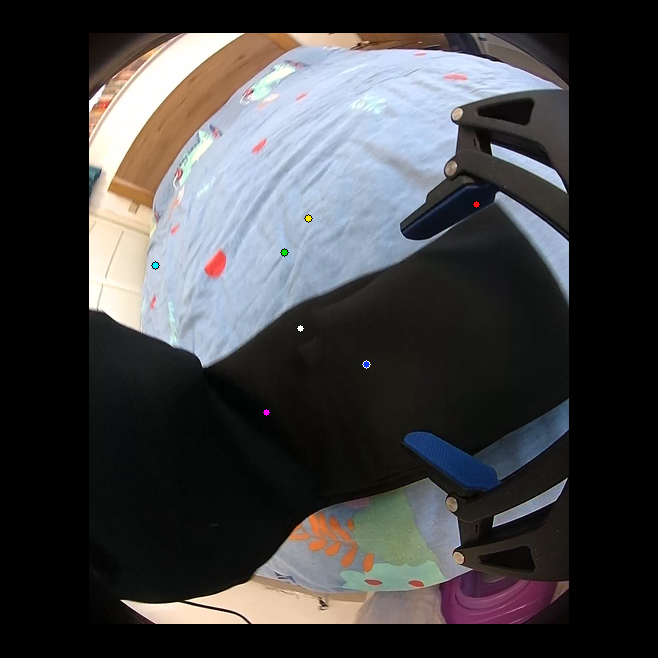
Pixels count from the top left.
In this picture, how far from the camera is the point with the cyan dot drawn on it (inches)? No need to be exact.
Depth: 21 inches.
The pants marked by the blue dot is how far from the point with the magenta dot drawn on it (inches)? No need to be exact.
About 4 inches, straight-line.
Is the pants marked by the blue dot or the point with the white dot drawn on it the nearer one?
The pants marked by the blue dot is nearer.
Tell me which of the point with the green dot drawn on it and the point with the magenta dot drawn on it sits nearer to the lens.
The point with the magenta dot drawn on it is the nearer one.
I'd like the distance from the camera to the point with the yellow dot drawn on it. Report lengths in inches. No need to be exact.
8 inches, roughly.
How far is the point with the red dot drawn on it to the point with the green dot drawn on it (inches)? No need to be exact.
Just about 7 inches.
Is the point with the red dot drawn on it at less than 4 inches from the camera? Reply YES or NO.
YES.
